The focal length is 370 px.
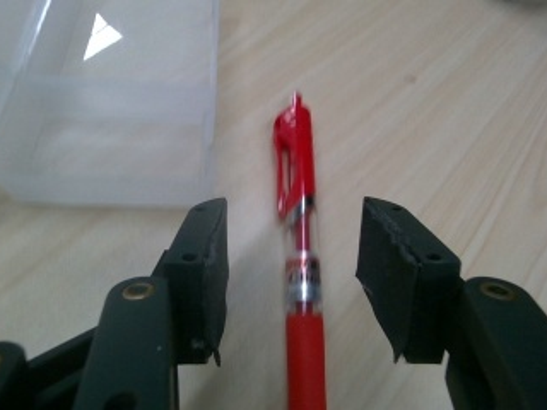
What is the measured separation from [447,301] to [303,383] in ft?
0.182

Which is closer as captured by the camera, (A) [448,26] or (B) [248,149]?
(B) [248,149]

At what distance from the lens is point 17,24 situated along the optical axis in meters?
0.170

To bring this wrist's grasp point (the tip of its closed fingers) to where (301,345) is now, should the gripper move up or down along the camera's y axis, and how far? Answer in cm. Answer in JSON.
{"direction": "down", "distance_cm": 3.6}

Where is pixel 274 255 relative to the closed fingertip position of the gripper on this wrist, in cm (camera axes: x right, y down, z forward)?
(-0.5, 1.1, 2.2)

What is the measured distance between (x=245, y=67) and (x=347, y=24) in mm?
71

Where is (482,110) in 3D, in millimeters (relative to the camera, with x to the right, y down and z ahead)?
(105, -48, 190)

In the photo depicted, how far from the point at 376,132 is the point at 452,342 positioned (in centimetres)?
11.6

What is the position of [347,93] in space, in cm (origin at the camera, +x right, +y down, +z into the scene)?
(3.6, -5.4, 18.1)

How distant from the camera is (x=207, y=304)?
0.243 ft

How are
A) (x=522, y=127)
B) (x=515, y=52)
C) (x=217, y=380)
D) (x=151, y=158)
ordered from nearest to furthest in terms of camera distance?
1. (x=217, y=380)
2. (x=151, y=158)
3. (x=522, y=127)
4. (x=515, y=52)

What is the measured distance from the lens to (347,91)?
18.2 cm

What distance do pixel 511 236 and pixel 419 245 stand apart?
104 mm

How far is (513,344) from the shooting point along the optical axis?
5.7 cm

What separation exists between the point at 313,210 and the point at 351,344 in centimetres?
4.7

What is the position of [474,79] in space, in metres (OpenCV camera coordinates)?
(0.107, -0.067, 0.201)

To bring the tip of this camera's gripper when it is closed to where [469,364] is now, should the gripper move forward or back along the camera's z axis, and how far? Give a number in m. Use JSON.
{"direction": "back", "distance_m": 0.047}

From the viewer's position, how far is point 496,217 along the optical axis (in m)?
0.159

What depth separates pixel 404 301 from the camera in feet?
0.252

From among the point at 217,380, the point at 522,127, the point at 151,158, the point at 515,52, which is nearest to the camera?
the point at 217,380

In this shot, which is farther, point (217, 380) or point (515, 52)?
point (515, 52)

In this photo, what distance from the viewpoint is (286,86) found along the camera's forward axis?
0.581 feet

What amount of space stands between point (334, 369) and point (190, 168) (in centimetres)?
9.0

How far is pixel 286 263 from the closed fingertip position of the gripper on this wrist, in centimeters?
2.1

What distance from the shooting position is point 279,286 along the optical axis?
0.130 metres

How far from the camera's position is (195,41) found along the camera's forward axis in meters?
0.183
